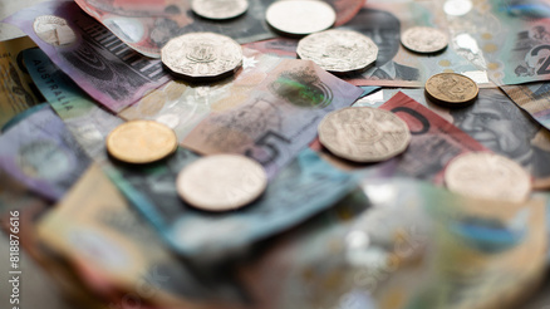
<question>Need the closer of pixel [131, 13] and the large silver coin @ [363, 135] to the camera.</question>
<answer>the large silver coin @ [363, 135]</answer>
<question>Distance of the large silver coin @ [363, 135] relative to the paper currency note @ [231, 226]?</question>
<answer>0.061 m</answer>
<question>Tell me if pixel [244, 202] is farther away than pixel [284, 8]. Return a boolean.</question>
<answer>false</answer>
<question>Please determine how far apart pixel [259, 217] and pixel [131, 13] are.</question>
<answer>0.122 m</answer>
<question>From the camera's point of view, is the paper currency note @ [231, 226] more than 0.1 m away? Return a boolean.</question>
<answer>true</answer>
<question>Where along the depth axis is pixel [259, 217], counting from the camera?</question>
<answer>0.274 m</answer>
